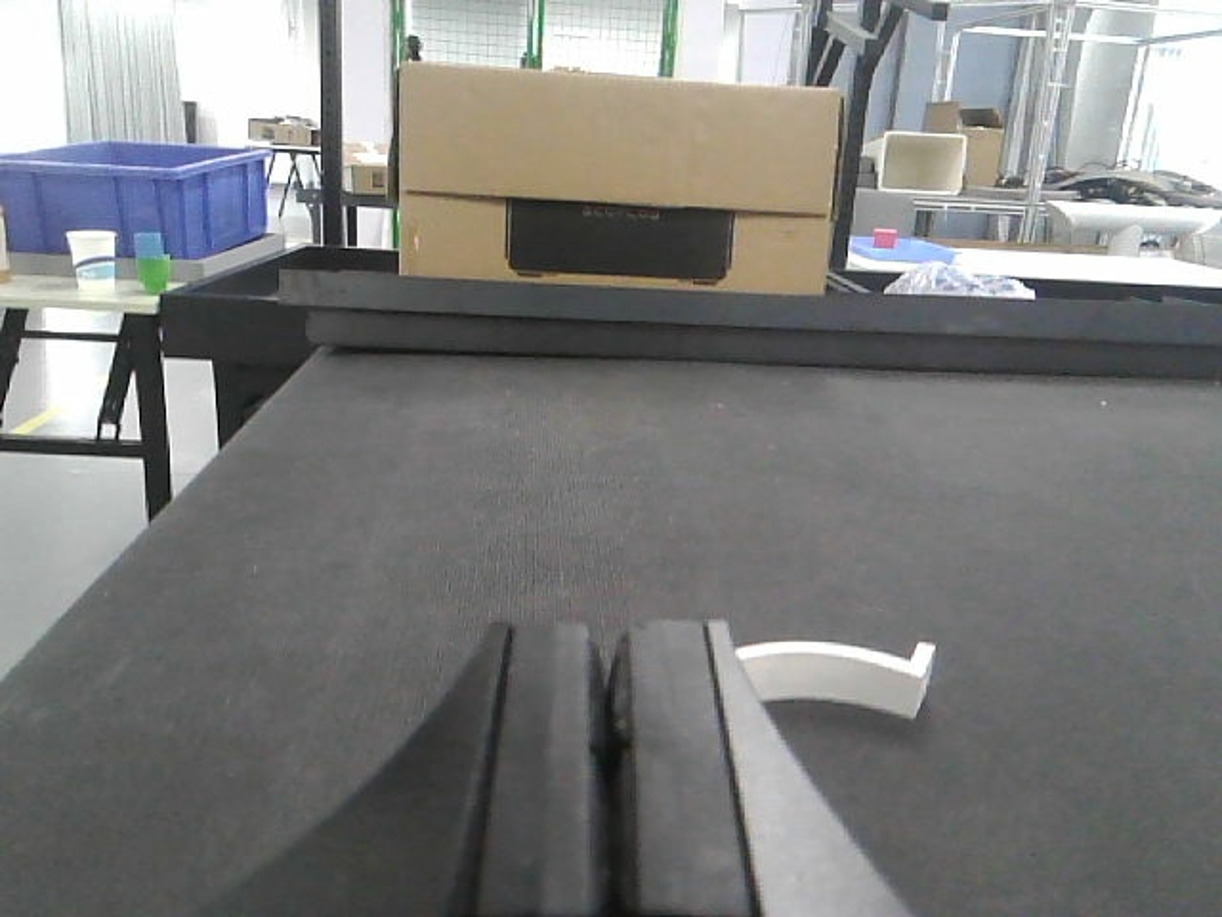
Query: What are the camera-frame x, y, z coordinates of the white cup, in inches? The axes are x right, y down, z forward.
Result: [-28.9, -9.8, 55.2]
